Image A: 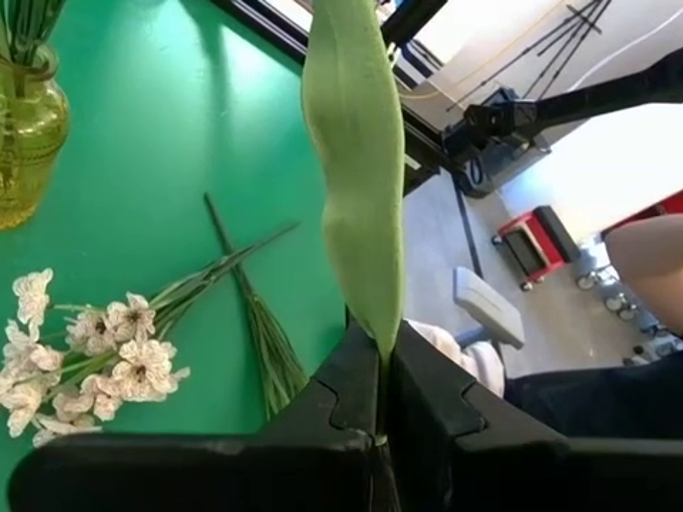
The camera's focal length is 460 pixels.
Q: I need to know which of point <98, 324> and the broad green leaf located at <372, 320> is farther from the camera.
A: Point <98, 324>, I'd say.
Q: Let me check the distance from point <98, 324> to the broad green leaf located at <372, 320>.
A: Looks like 18.2 centimeters.
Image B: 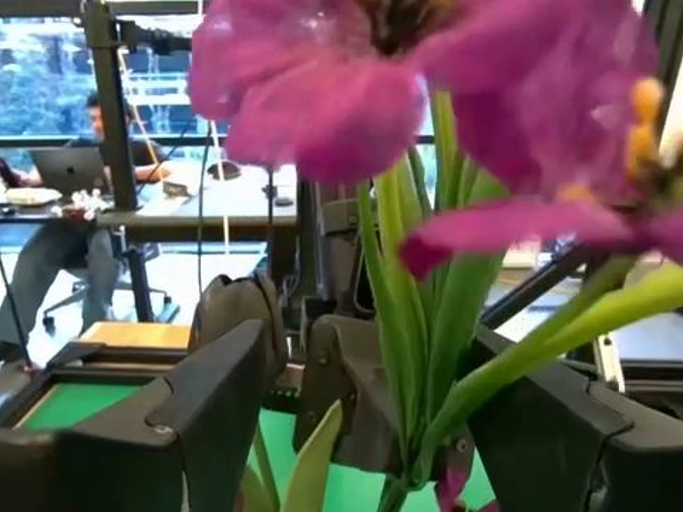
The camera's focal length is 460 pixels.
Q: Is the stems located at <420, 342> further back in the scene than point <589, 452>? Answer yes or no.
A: Yes.
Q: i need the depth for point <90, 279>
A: Estimated at 220.1 centimeters.
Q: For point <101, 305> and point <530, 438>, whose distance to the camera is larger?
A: Point <101, 305> is further.
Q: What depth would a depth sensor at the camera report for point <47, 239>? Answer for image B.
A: About 215.1 centimeters.
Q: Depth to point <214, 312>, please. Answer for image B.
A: 17.8 centimeters.
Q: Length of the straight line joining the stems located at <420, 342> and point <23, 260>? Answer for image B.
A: Just about 252.1 centimeters.
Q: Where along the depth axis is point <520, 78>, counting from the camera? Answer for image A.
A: It's roughly 332.8 centimeters from the lens.
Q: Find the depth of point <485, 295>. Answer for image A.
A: Around 100.4 centimeters.
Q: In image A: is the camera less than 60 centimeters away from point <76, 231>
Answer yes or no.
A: Yes.
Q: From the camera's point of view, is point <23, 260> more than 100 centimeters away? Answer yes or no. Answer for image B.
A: Yes.
